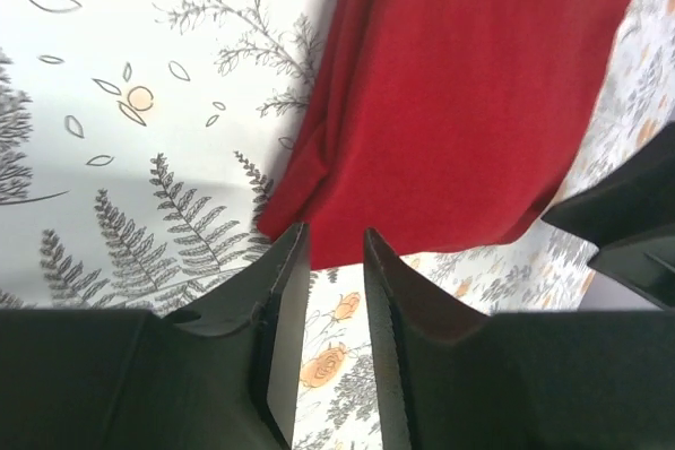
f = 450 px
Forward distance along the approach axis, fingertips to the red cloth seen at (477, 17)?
Around 3.4 in forward.
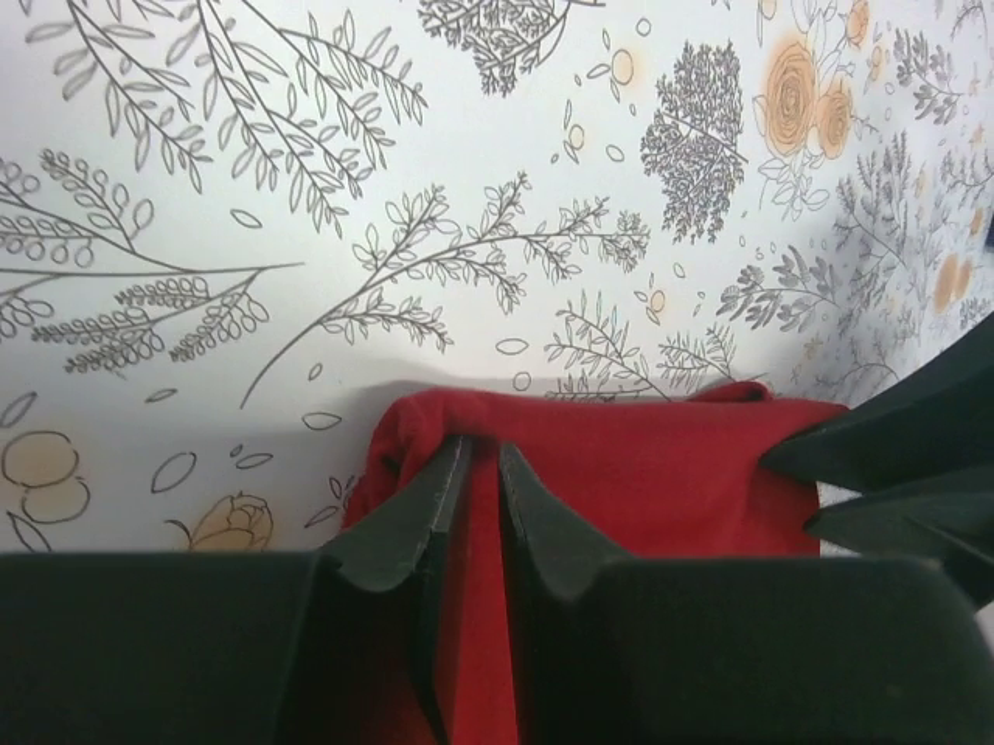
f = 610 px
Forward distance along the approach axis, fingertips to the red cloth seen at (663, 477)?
Around 0.9 in forward.
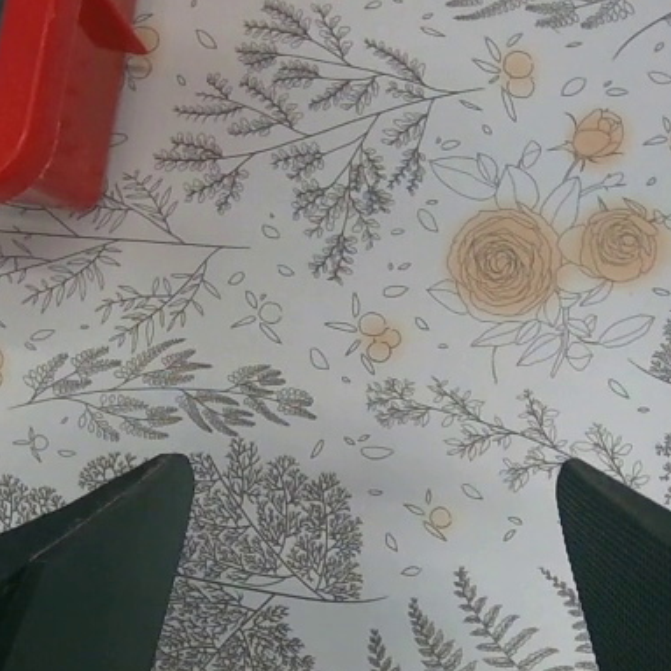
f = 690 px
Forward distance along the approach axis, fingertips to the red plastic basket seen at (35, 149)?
Around 3.1 in forward.
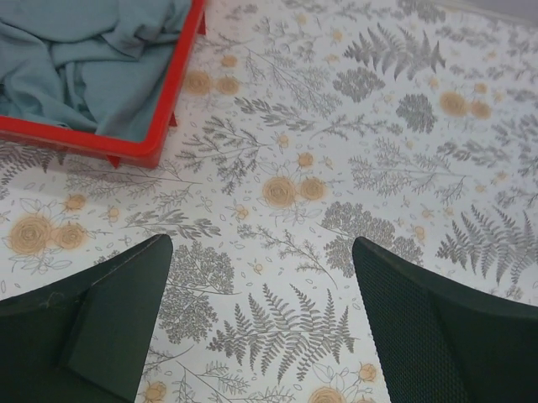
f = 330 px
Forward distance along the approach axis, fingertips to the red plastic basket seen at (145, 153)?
Around 6.1 in forward.
